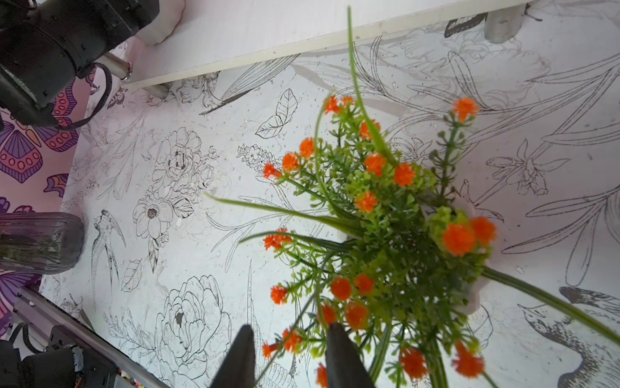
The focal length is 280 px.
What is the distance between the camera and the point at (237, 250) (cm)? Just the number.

32.9

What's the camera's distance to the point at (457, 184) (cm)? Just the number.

23.8

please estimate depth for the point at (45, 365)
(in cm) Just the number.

38.0

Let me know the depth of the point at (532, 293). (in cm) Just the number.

20.8

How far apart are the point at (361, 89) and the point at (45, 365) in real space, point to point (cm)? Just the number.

54.0

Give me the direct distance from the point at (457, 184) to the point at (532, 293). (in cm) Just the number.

8.3

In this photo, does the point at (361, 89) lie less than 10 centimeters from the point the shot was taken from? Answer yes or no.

No.

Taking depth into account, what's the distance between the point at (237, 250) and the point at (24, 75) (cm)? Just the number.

24.2

